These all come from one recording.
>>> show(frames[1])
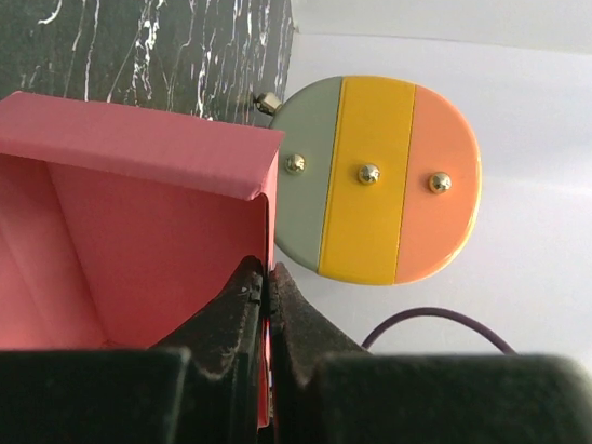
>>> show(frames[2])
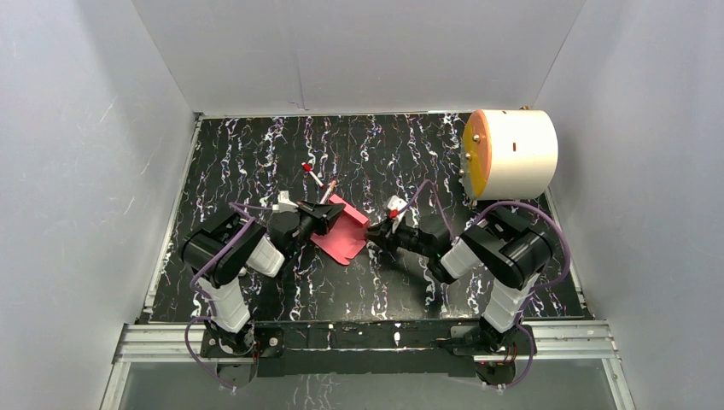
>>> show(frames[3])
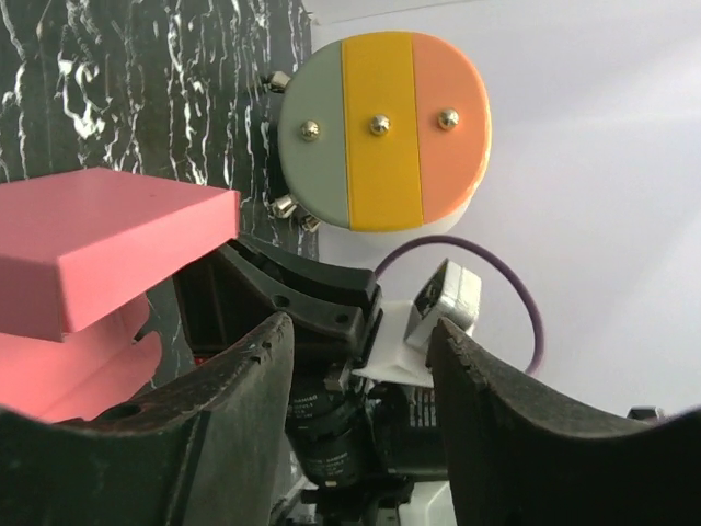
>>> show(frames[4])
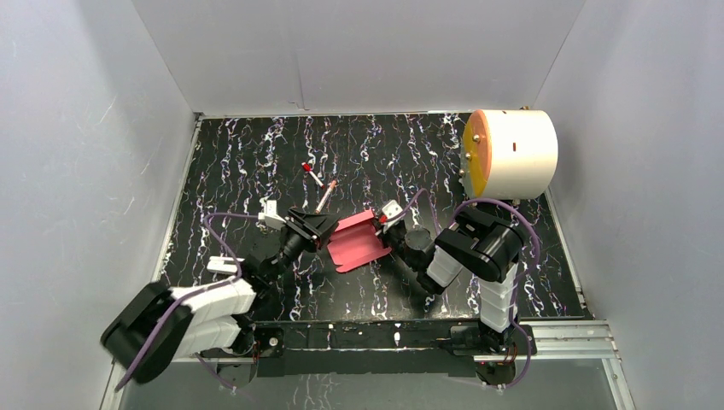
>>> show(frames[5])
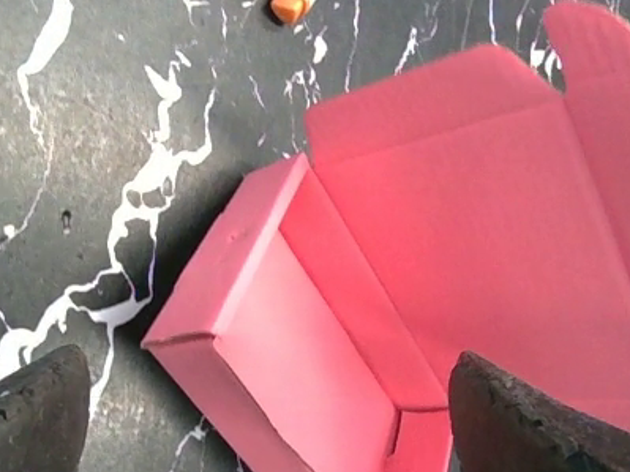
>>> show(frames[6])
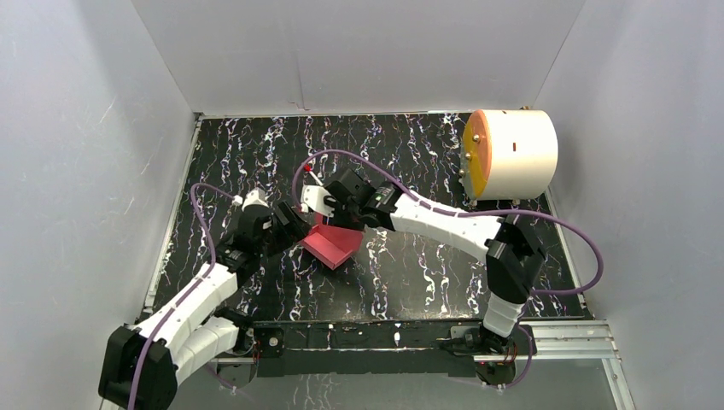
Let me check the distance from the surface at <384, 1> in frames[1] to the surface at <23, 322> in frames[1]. Roughly 0.718 m.
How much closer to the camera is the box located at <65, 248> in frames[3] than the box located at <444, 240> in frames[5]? 0.077 m.
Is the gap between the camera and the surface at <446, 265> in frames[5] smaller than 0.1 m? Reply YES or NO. NO.
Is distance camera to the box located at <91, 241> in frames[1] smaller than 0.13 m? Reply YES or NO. NO.
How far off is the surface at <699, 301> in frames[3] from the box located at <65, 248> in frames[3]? Roughly 0.829 m.
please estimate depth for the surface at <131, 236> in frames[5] Roughly 0.209 m.
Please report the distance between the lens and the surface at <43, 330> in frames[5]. Roughly 0.194 m.
